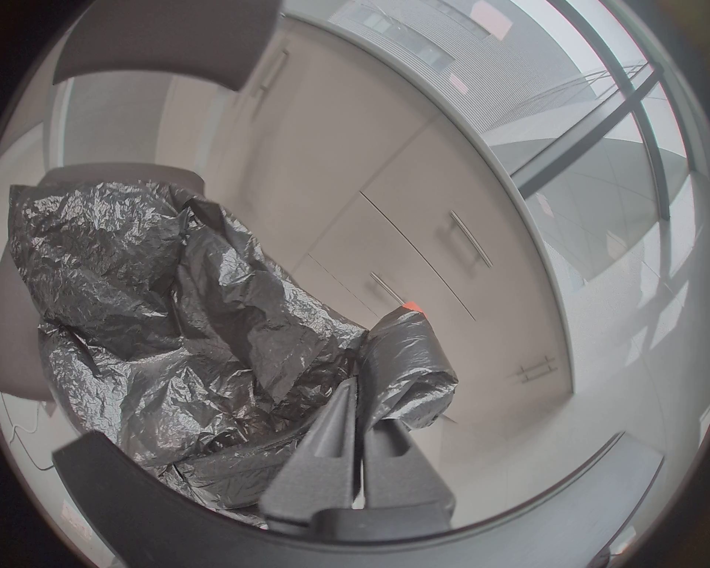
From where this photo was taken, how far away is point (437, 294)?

Roughly 18.1 inches from the viewpoint.

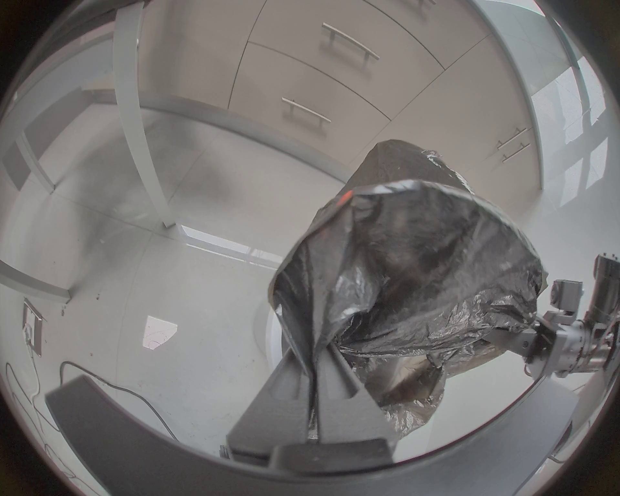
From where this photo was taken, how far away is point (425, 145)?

Roughly 17.0 inches from the viewpoint.

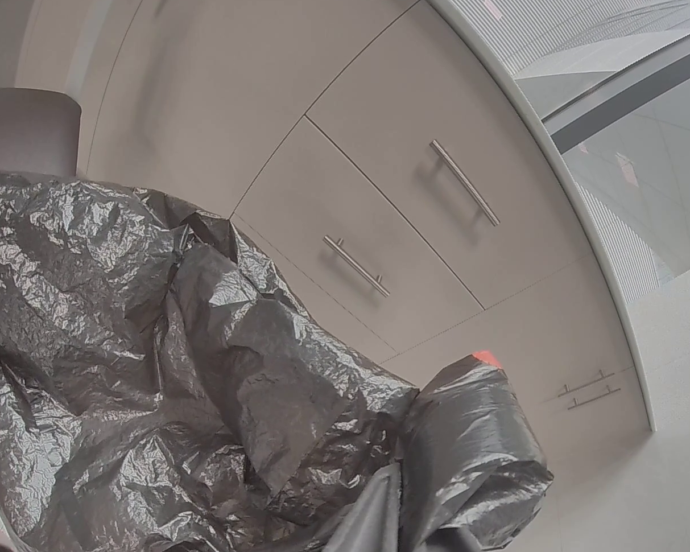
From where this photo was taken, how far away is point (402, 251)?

Roughly 19.4 inches from the viewpoint.

